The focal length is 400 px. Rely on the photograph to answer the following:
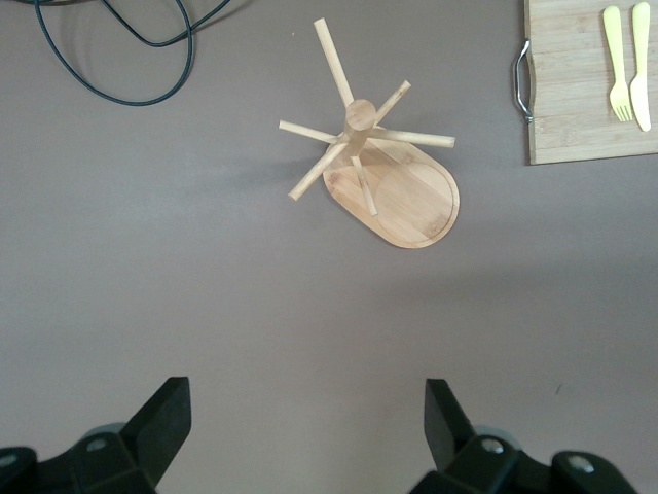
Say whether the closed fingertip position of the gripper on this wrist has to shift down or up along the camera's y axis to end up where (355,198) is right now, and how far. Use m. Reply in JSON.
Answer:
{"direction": "up", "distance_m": 0.141}

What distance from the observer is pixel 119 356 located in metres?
0.638

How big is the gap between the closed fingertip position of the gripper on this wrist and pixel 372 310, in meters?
0.468

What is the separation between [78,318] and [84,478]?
0.642 meters

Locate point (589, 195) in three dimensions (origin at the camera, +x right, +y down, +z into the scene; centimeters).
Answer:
(39.2, -8.6, 60.2)

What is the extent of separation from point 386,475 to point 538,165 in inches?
21.74

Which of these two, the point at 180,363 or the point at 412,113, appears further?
the point at 180,363

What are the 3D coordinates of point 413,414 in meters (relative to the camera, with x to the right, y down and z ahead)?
(0.132, 0.264, 0.644)

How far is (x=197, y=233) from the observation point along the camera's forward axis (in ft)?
2.017

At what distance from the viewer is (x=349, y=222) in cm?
61.1

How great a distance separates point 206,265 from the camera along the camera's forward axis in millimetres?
620

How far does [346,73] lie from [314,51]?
2.27 inches

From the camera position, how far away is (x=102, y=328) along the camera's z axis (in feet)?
2.077

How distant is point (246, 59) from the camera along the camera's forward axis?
1.921 feet

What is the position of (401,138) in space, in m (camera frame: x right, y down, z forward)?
(0.063, -0.103, 0.364)

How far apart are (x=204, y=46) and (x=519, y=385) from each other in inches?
28.13

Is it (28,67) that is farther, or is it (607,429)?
(607,429)

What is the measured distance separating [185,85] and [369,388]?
546mm

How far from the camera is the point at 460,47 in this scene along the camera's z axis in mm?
580

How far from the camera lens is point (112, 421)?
650mm

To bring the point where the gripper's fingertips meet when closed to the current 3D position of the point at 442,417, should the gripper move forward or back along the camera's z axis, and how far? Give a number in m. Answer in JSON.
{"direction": "back", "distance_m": 0.041}

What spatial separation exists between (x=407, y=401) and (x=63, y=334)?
0.565 m

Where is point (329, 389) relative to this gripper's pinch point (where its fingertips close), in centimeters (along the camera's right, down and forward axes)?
(0.6, 16.0, 47.6)

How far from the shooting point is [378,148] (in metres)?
0.587

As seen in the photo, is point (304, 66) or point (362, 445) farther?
point (362, 445)
